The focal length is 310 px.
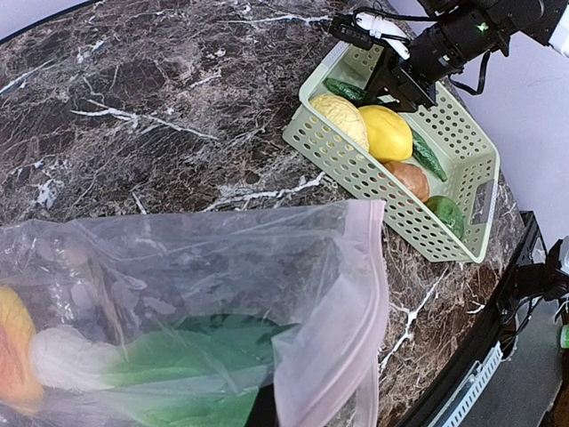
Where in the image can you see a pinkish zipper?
(378,294)

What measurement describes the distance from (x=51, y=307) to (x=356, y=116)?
0.37 meters

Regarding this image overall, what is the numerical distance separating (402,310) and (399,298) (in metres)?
0.02

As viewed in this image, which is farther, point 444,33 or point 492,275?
point 492,275

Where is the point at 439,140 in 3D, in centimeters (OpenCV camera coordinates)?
(26.2, -11.9, 43.5)

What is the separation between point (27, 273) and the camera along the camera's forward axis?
0.23 metres

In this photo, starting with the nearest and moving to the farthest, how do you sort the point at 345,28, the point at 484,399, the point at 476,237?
1. the point at 345,28
2. the point at 476,237
3. the point at 484,399

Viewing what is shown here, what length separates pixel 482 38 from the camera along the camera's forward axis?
0.731 feet

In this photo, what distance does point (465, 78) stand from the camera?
549mm

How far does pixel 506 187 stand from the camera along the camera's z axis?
528mm

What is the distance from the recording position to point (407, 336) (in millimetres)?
351

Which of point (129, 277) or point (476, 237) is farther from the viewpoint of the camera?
point (476, 237)

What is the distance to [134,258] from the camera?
0.28 metres

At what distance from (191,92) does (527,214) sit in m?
0.75

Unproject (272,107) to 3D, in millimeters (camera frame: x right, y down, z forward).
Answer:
(-5, -130, 353)

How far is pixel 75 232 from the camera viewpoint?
243 millimetres

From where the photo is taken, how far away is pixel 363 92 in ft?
1.22

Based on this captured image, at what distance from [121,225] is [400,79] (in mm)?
323
